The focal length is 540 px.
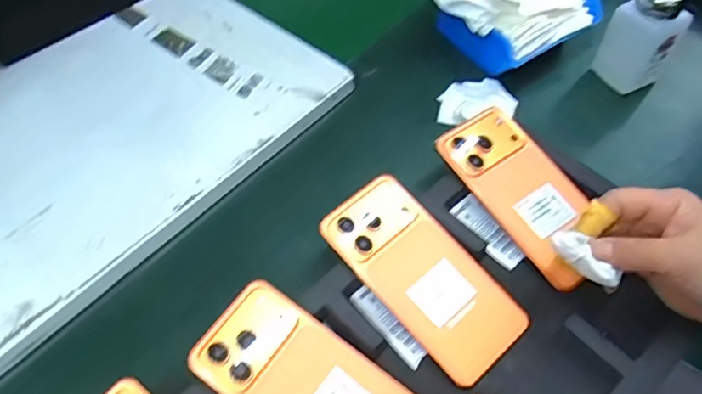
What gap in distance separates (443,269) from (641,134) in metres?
0.280

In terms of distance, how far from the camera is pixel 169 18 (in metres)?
0.622

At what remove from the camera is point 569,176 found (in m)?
0.464

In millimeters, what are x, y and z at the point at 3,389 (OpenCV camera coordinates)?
(-258, 143, 400)

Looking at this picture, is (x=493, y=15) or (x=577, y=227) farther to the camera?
(x=493, y=15)

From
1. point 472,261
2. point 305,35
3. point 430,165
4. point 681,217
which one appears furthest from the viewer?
point 305,35

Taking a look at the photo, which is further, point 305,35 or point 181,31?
point 305,35

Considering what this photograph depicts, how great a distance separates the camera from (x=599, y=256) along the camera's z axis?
37.1cm

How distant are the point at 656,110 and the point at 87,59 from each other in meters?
0.606

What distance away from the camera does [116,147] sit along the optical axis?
0.511 meters

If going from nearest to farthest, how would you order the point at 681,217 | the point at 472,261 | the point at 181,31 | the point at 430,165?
the point at 681,217, the point at 472,261, the point at 430,165, the point at 181,31

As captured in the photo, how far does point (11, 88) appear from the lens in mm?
570

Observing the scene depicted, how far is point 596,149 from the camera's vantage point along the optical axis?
53.2 centimetres

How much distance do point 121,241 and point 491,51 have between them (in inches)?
15.29

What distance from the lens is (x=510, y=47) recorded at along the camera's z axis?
1.703 feet

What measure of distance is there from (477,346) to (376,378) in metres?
0.077

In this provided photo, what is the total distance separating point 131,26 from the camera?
62.3 centimetres

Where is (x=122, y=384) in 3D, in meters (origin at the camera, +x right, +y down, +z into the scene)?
(-0.152, 0.125, 0.358)

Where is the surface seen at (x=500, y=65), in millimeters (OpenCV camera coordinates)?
(150, -132, 541)

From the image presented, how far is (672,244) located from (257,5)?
141.5 cm

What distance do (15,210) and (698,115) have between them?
0.660 metres

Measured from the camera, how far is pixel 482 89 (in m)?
0.548

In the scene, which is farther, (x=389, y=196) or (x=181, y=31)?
(x=181, y=31)
